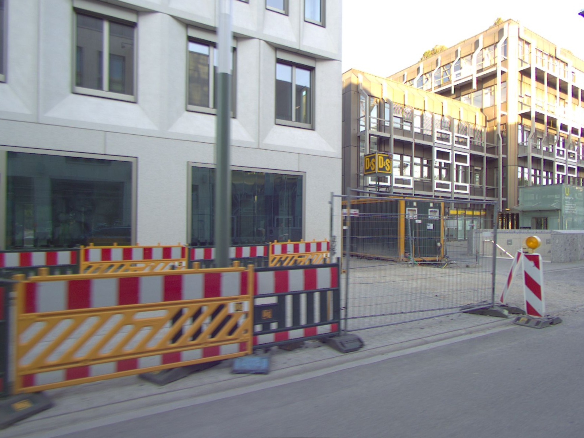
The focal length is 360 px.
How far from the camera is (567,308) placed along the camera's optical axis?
6914 millimetres

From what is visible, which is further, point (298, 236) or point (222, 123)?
point (298, 236)

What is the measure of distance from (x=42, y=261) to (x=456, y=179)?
34.9 metres

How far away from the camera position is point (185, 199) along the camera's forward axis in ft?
30.5

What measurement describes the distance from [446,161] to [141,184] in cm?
3041

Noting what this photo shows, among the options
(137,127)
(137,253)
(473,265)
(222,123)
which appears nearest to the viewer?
(222,123)

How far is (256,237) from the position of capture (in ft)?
30.7

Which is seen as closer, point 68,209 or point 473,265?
point 68,209

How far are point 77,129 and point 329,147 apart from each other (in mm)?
6735

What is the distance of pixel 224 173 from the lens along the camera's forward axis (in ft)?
13.7

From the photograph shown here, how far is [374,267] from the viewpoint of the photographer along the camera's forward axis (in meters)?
12.8

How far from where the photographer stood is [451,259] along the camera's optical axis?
642 inches

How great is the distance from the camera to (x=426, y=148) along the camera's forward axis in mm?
31148

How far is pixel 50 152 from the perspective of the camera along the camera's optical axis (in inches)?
315

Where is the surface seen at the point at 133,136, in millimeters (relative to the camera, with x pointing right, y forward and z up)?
(-3784, 8739, 1901)

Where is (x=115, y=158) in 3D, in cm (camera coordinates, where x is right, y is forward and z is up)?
(-409, 848, 134)

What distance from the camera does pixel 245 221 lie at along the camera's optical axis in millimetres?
9288

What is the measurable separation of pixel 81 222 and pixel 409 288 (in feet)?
25.5

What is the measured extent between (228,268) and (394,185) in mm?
27090

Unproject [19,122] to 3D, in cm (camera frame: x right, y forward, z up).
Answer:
(-573, 776, 195)

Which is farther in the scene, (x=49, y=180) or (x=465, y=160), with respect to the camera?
(x=465, y=160)

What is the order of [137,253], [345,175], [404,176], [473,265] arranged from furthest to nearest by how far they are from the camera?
1. [404,176]
2. [345,175]
3. [473,265]
4. [137,253]

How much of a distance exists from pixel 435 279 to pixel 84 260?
8.92 meters
